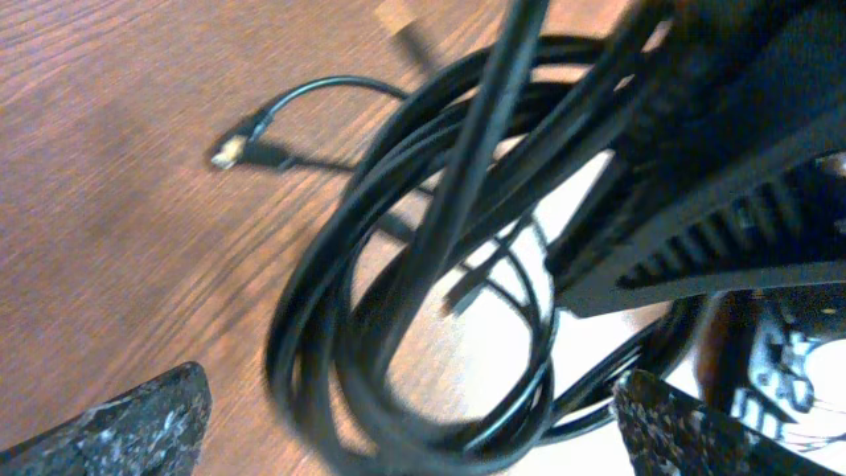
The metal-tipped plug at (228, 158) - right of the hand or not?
no

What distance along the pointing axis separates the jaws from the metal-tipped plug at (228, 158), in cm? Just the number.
18

